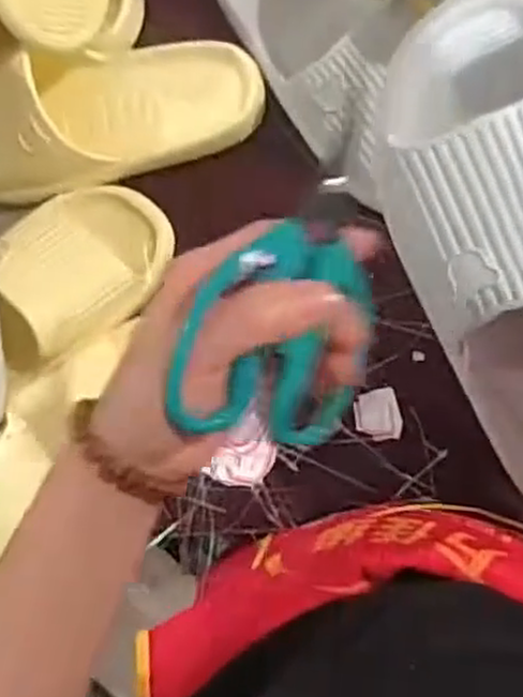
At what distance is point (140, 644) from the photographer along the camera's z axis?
43.2 cm

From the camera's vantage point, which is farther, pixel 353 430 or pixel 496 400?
pixel 353 430

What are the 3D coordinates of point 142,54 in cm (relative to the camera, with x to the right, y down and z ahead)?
(-8.6, -21.5, 58.5)

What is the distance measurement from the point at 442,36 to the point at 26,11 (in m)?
0.29

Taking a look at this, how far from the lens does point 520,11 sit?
1.213 feet

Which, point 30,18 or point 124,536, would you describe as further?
point 30,18

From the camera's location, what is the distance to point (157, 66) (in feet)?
1.92

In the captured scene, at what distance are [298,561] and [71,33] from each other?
389 mm

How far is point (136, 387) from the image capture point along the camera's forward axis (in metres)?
0.30

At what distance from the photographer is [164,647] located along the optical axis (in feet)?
1.40

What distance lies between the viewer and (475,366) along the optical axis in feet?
1.37

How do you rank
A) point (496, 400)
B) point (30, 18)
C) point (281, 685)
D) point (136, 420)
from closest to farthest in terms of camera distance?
1. point (136, 420)
2. point (281, 685)
3. point (496, 400)
4. point (30, 18)

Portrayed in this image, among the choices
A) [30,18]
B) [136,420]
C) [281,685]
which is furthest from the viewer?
[30,18]

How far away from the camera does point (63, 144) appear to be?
0.56 meters

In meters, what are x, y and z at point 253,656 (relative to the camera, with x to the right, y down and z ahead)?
(-0.003, 0.141, 0.371)

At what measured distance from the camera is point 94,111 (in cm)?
59.2

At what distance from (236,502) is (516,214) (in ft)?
0.96

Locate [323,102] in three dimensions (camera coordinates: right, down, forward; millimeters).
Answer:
(41, -163, 524)

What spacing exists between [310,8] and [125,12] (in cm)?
13.7

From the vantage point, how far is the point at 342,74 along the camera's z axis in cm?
51.1

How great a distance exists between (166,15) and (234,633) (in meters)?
0.47

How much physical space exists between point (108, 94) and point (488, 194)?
13.13 inches
